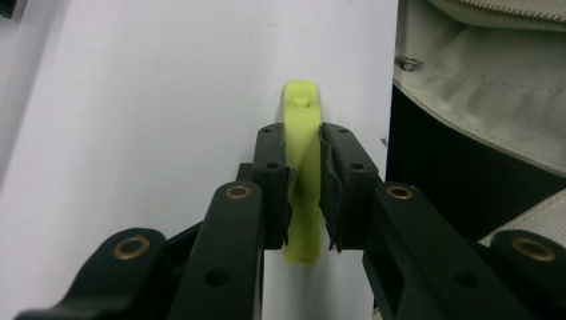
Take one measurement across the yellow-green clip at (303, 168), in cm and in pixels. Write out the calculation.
Real size: about 6.8 cm
Edges: (303, 80), (303, 263)
Apparent size = 263 - 80 = 183 px
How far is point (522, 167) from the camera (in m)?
0.137
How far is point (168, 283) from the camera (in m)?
0.063
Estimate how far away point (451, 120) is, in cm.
15.5
